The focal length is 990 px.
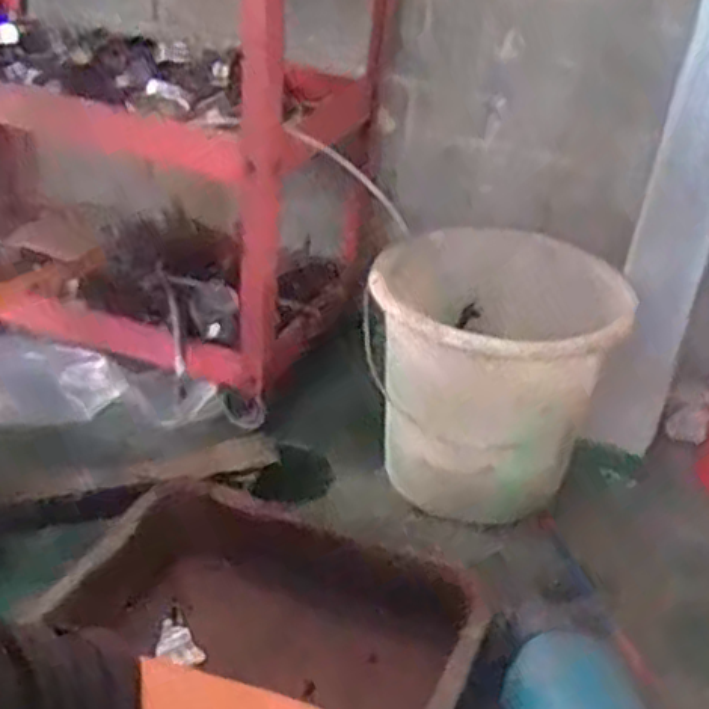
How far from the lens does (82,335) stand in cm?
144.5

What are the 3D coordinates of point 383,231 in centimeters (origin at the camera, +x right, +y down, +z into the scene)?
(4.8, -19.1, 168.9)

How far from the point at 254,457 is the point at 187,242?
1.727 feet

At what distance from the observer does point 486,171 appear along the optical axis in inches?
62.11

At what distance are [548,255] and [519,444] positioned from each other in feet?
1.015

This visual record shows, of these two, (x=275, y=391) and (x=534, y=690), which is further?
(x=275, y=391)

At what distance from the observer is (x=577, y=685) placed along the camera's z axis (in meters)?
0.984

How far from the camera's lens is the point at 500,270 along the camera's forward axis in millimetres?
1405

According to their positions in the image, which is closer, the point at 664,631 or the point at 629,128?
the point at 664,631

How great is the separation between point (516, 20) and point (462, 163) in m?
0.209

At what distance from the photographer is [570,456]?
1307mm

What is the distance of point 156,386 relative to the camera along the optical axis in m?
1.423

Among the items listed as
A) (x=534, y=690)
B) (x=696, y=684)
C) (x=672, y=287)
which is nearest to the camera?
(x=534, y=690)

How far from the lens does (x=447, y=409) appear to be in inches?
47.55

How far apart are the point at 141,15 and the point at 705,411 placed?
1123mm

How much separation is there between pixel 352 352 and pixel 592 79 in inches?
20.31

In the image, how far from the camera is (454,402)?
119.9 centimetres

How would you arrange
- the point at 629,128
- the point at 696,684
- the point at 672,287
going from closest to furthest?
the point at 696,684 < the point at 672,287 < the point at 629,128

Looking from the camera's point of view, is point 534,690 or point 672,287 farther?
point 672,287

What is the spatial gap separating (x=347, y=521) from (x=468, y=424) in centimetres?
25.1

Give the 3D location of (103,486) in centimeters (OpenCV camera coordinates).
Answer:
(-30.7, 16.5, 119.4)

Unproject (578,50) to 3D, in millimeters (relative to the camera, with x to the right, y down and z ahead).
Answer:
(309, -406, 1461)

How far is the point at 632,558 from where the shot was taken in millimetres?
1267
